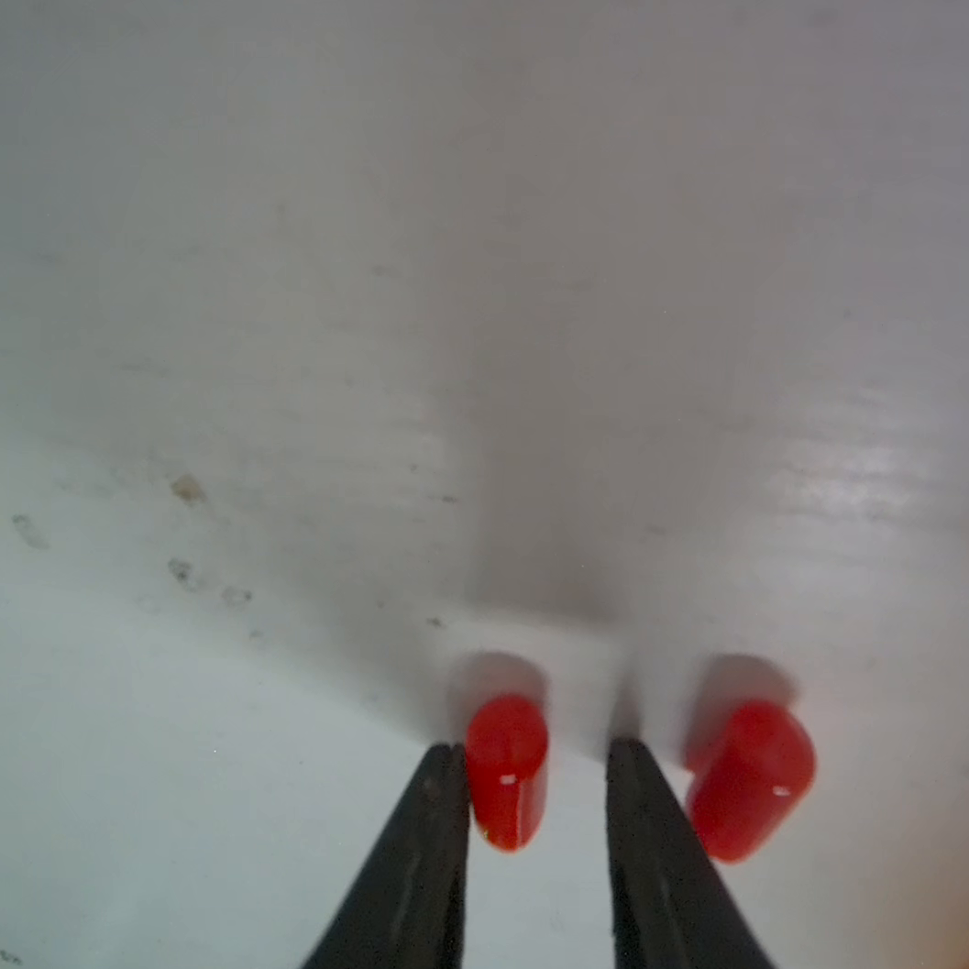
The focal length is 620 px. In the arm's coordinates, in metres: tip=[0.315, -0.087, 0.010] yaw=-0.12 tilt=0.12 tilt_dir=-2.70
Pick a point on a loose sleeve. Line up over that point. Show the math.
Loose sleeve: at (507, 771)
Going straight down, the gripper lands at: (542, 771)
Offset right in the picture ≈ -0.005 m
Offset up in the picture ≈ 0.008 m
Picture right, in the arm's axes = (cos(yaw), sin(yaw)) = (cos(-0.12), sin(-0.12)) = (0.993, -0.120)
Picture up, in the arm's axes = (-sin(yaw), cos(yaw)) = (0.120, 0.993)
Move = offset right × picture right + offset up × picture up = -0.005 × (0.993, -0.120) + 0.008 × (0.120, 0.993) = (-0.004, 0.009) m
New position = tip + move = (0.315, -0.087) + (-0.004, 0.009) = (0.311, -0.078) m
Length of the move = √((-0.004)² + 0.009²) = 0.010 m
Already lined up (within 0.02 m)? 0.010 < 0.02, so yes
